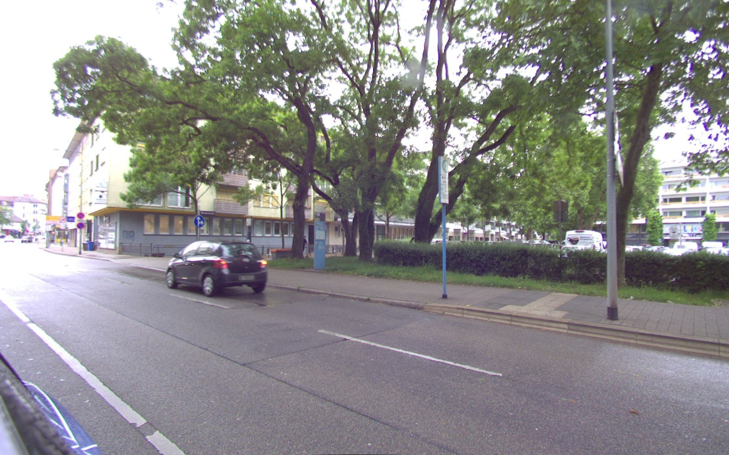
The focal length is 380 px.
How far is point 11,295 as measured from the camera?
31.2 ft

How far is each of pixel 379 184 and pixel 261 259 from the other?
920 centimetres

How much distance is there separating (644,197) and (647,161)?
4.72 meters

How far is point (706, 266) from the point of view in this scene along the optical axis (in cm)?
1024

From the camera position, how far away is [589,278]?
12158 mm

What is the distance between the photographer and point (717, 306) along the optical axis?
7709 mm

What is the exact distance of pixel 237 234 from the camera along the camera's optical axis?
42.0 metres

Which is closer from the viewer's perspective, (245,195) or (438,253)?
(438,253)

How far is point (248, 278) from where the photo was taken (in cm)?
968

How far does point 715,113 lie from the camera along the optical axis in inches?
476

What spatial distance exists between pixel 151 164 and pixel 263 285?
15.9 metres

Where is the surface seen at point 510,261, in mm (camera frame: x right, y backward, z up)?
(5447, -13624, -1248)

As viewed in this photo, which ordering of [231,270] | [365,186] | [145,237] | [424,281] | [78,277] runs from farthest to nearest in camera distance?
[145,237] > [365,186] > [78,277] > [424,281] > [231,270]

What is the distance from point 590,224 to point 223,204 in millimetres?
49403

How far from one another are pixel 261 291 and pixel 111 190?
27.3 meters

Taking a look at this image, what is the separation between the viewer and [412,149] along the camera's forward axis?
22.0 meters

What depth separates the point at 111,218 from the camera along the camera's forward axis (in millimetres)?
34805

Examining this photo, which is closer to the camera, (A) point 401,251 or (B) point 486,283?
(B) point 486,283

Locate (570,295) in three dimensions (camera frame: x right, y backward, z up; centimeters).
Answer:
(519, -928, -165)

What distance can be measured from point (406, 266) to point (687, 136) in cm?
1099

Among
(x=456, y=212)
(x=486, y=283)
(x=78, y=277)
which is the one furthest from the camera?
(x=456, y=212)

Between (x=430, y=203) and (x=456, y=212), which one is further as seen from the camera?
(x=456, y=212)

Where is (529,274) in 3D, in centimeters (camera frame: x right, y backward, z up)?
(602, -1334, -165)
